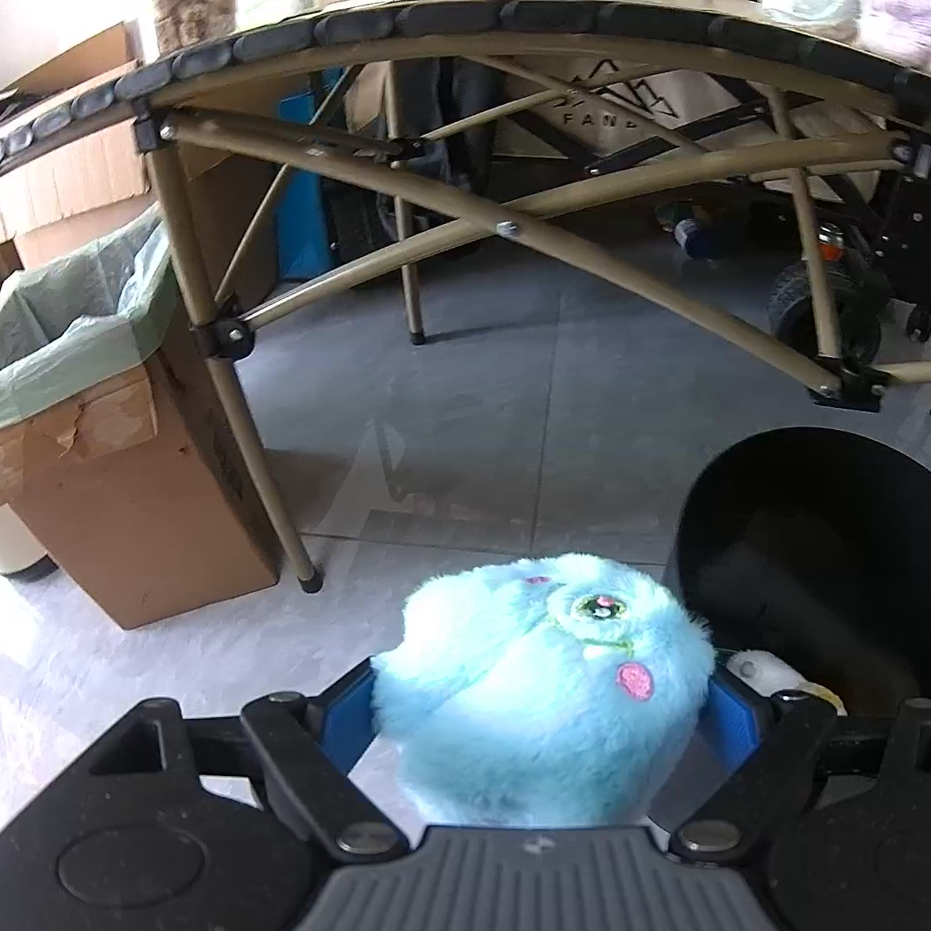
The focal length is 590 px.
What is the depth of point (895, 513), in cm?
33.8
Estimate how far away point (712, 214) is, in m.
1.08
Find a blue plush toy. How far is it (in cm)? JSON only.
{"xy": [543, 691], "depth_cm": 10.9}
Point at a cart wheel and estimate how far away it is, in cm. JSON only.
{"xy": [790, 308], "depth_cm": 71.2}
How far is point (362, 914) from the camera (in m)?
0.04
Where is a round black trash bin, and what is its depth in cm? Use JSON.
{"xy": [820, 549], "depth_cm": 39.6}
